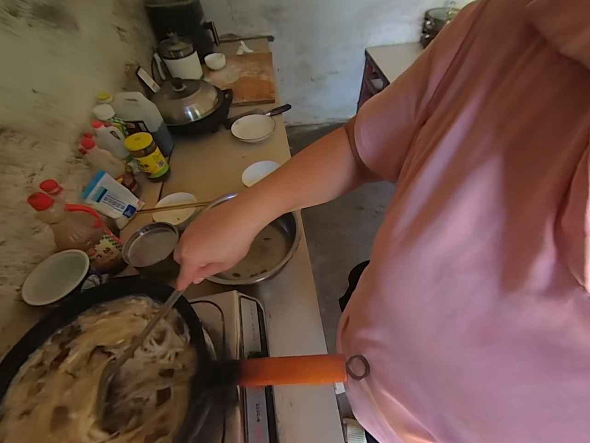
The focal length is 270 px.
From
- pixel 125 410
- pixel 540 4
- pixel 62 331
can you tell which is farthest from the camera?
pixel 62 331

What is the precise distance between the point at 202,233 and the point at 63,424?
0.327 m

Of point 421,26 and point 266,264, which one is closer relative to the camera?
point 266,264

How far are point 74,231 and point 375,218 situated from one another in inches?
58.23

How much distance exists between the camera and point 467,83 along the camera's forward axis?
0.650 ft

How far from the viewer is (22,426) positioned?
1.170ft

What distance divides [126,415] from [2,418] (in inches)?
6.09

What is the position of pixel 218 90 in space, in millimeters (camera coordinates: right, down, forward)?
(-327, -556, 1136)

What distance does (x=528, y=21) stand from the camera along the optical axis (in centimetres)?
16.0

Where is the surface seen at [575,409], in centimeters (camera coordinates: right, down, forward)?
(15.8, 10.6, 15.0)

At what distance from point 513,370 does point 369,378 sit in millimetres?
179

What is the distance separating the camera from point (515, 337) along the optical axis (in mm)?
173

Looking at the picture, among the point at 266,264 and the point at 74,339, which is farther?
the point at 266,264

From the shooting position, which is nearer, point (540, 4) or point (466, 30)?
point (540, 4)

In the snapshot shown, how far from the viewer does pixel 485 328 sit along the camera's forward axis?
0.187 metres

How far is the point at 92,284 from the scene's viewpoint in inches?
22.89

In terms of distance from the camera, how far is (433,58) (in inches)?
8.67

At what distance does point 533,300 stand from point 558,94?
12.2cm

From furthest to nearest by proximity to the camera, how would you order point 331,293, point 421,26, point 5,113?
1. point 421,26
2. point 331,293
3. point 5,113

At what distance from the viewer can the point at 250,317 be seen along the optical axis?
1.787 ft

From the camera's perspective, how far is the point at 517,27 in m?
0.167

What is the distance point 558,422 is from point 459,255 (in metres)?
0.106

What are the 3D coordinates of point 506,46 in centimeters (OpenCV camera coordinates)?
(13.8, -11.5, 17.4)
